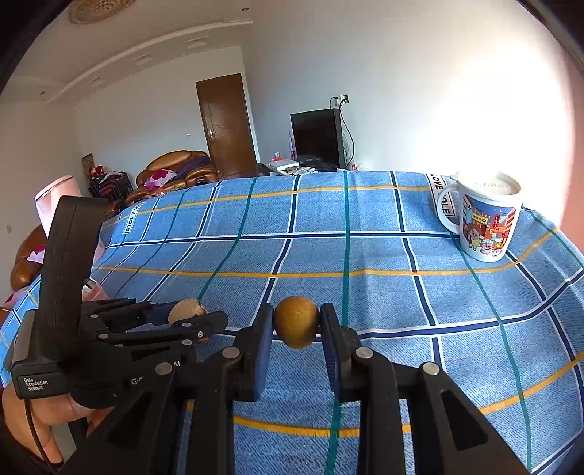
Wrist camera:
[request] In this image, is the small brown-yellow fruit at (297, 322) over 4.7 cm away from the camera? Reply YES or NO.
[reply] YES
[request] Work out which of the cloth at (365, 255) and the biscuit at (184, 309) is closer to the camera. Answer in a sentence.
[reply] Measured from the camera, the closer of the cloth at (365, 255) and the biscuit at (184, 309) is the biscuit.
[request] So how far is the small brown-yellow fruit at (297, 322) from the biscuit at (184, 309), in centimeters? Round it. Answer in a sentence.
[reply] The distance from the small brown-yellow fruit at (297, 322) to the biscuit at (184, 309) is 11 cm.
[request] Is point (249, 301) nearer to the camera than point (445, 357), or the other way round? Answer in a sentence.
[reply] In the comparison between point (445, 357) and point (249, 301), the closer to the camera is point (445, 357).
[request] Give me the range from the camera to point (158, 143). Use centimeters. Round it. Tell me briefly.
[reply] Point (158, 143) sits 319 cm from the camera.
[request] Point (145, 101) vs point (163, 238), which is nearer the lens? Answer in a sentence.
[reply] Of point (145, 101) and point (163, 238), the camera is closer to point (163, 238).
[request] Which is farther out, point (471, 361) or point (421, 103)? Answer in a sentence.
[reply] Of point (471, 361) and point (421, 103), the one sitting further away is point (421, 103).
[request] In the actual world, point (158, 143) is how far from the cloth at (365, 255), in centimeters? Round it. Answer in a sentence.
[reply] The cloth at (365, 255) lies at a distance from point (158, 143) of about 438 cm.
